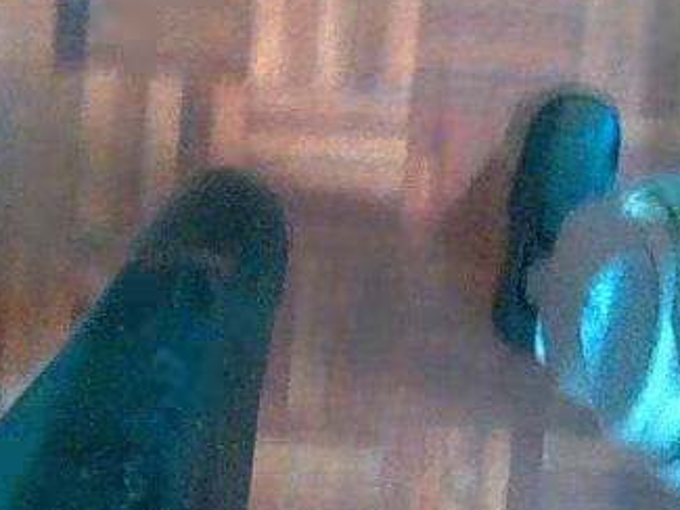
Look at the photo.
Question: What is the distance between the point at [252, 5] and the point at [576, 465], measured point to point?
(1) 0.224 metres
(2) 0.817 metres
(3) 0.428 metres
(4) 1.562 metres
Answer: (3)

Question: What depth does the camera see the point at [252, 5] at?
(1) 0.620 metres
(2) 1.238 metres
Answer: (1)

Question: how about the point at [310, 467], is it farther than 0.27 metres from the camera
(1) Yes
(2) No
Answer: (1)

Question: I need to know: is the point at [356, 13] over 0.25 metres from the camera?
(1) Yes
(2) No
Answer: (1)

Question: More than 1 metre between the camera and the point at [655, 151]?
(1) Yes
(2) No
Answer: (2)

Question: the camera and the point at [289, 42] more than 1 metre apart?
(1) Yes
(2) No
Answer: (2)

